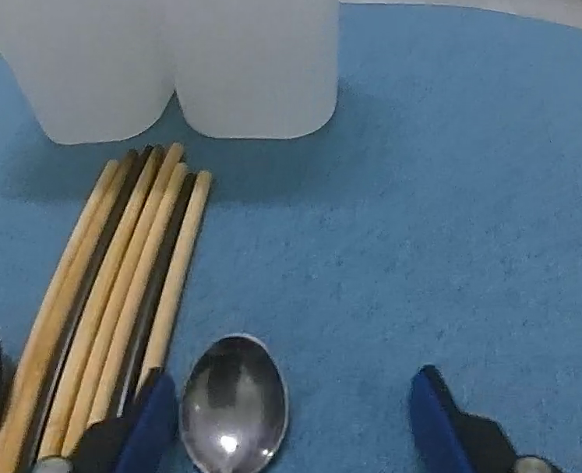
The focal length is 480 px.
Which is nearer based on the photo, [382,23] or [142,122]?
[142,122]

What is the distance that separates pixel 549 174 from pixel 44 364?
192 millimetres

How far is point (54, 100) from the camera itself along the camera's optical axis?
0.609 ft

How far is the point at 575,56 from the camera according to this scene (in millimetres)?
228

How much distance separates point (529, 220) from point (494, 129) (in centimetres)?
5.1

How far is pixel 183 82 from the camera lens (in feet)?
0.585

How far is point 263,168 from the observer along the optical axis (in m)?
0.180

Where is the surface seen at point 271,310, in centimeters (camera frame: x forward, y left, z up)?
(14.1, 0.6, -2.2)

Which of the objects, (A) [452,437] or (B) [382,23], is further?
(B) [382,23]

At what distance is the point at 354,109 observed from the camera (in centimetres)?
20.0

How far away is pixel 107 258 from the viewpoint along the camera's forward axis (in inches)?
6.04

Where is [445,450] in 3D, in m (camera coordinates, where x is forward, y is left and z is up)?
(0.086, -0.031, -0.043)

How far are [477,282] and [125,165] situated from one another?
0.140m

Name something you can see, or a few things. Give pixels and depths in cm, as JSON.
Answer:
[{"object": "silver spoon", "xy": [238, 413], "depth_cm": 11.1}, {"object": "blue mat", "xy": [487, 218], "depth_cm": 15.6}]

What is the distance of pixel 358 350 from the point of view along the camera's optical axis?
130 millimetres

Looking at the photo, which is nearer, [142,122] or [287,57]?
[287,57]

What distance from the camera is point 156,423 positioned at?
0.102 meters

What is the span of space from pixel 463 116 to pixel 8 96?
10.20 inches
